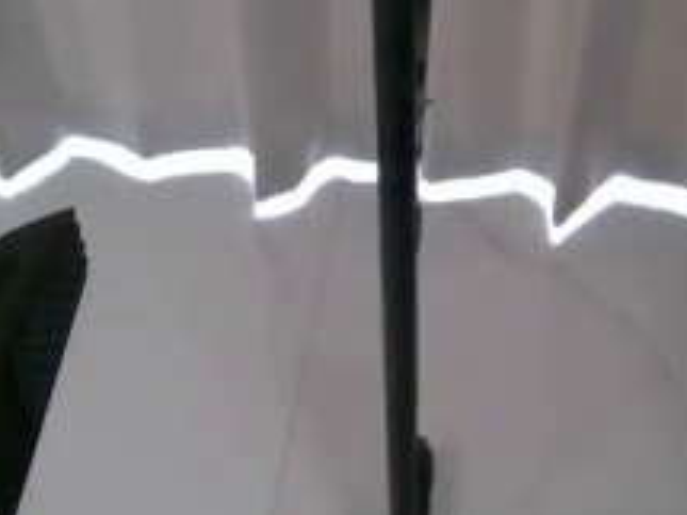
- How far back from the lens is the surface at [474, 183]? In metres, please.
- The camera is 1.545 metres from the surface at [474, 183].
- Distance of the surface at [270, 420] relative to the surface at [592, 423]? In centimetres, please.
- It comes to 38.0 centimetres.
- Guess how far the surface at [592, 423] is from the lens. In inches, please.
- That's 47.6 inches.
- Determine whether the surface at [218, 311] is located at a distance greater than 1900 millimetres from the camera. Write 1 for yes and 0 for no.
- 0
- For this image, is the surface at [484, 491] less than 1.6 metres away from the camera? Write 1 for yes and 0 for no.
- 1
